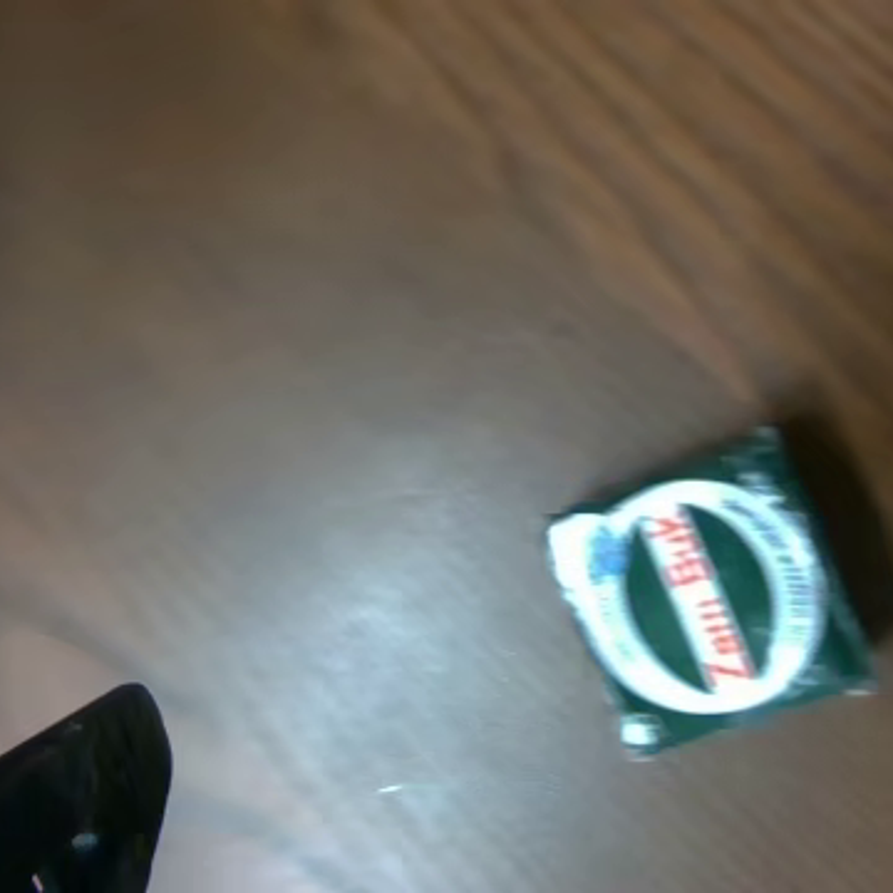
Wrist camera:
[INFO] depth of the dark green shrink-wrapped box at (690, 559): 19.1 centimeters
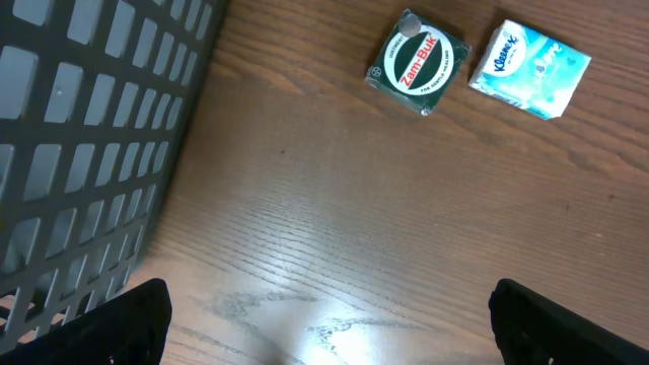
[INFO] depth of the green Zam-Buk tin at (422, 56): 26.3 centimeters
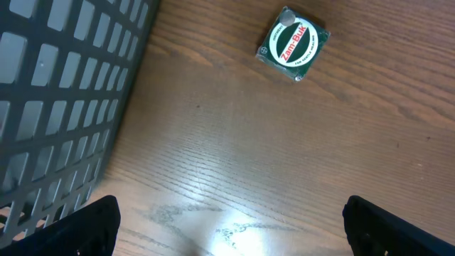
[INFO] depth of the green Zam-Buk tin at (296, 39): 26.3 centimeters
